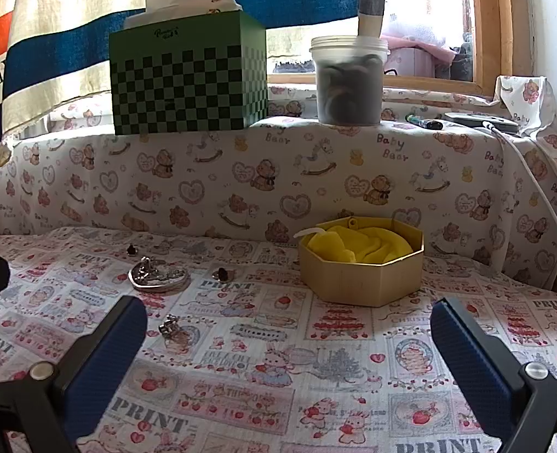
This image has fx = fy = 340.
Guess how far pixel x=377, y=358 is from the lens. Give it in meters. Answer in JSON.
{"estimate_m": 0.221}

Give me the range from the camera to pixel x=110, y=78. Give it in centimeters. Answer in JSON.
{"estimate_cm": 34.9}

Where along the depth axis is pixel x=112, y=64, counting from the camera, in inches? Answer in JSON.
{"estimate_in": 13.4}

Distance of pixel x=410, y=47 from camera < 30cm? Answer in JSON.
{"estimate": false}

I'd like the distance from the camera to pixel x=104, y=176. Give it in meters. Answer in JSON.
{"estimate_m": 0.432}

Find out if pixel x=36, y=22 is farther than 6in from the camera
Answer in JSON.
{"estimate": true}

